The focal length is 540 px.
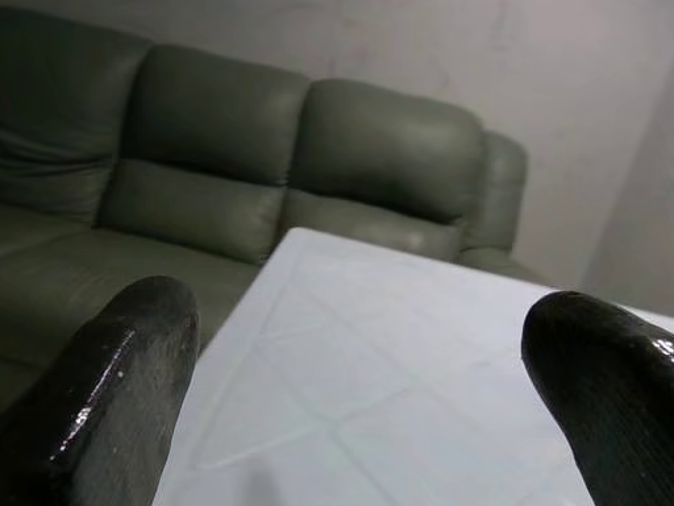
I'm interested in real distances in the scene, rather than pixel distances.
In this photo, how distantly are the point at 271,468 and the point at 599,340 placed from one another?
250 mm

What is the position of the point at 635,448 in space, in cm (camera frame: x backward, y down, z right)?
(-7.1, 2.6, 4.0)

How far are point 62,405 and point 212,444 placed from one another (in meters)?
0.258

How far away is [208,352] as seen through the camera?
399 millimetres

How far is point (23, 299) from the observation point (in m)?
1.027

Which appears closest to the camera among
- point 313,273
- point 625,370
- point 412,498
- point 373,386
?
point 625,370

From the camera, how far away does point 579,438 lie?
85 millimetres

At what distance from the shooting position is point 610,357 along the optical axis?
7.7 cm

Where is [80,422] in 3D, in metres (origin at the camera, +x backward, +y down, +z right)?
(-0.059, 0.019, -0.029)

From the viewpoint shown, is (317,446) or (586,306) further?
(317,446)

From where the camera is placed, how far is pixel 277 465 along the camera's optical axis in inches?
11.65

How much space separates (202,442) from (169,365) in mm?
240

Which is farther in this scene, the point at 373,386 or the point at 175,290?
the point at 373,386

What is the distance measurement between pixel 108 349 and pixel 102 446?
0.013 meters

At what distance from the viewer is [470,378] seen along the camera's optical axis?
457 mm

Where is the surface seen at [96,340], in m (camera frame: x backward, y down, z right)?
(-0.071, 0.012, -0.032)

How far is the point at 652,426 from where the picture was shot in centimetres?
6.8

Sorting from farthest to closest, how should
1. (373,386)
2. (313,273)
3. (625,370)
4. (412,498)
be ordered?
(313,273) → (373,386) → (412,498) → (625,370)

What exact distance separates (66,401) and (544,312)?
0.249 feet

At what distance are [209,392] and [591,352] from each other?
304 millimetres

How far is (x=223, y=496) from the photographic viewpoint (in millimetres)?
265

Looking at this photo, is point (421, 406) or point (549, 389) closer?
point (549, 389)

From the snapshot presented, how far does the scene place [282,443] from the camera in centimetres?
31.5
